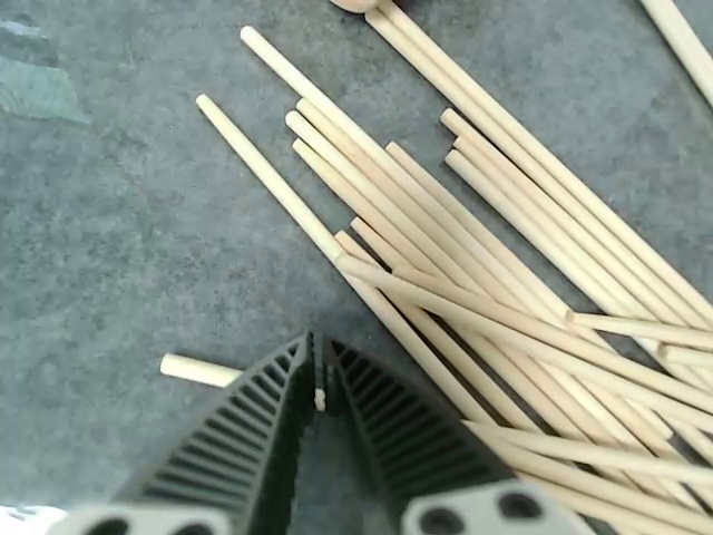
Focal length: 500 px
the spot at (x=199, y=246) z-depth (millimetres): 154
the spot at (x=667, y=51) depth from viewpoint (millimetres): 209
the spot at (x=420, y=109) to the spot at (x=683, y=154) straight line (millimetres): 107
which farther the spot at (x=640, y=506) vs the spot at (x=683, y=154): spot at (x=683, y=154)
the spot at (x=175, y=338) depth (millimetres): 146
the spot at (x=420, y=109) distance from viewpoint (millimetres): 180
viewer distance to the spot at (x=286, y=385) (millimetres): 105
